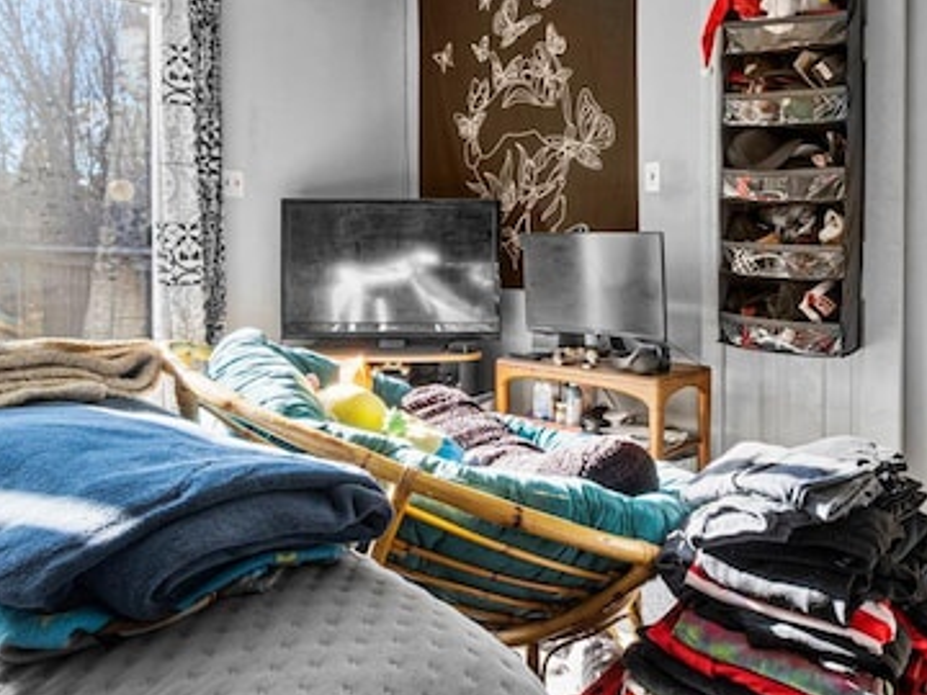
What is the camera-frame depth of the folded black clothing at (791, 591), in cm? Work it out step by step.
Edges: (696, 554), (874, 605)
True size across the view ≈ 24.0 cm
Size in pixels = √((874 − 696)² + (605 − 554)²) = 185 px
Focal length ≈ 840 px
Distance from the camera = focal length × true size ÷ size in pixels = 840 × 24.0 ÷ 185 = 109.0 cm
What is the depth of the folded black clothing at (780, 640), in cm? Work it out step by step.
Edges: (679, 598), (908, 656)
True size across the view ≈ 30.9 cm
Size in pixels = √((908 − 679)² + (656 − 598)²) = 236 px
Distance from the camera = focal length × true size ÷ size in pixels = 840 × 30.9 ÷ 236 = 110.0 cm
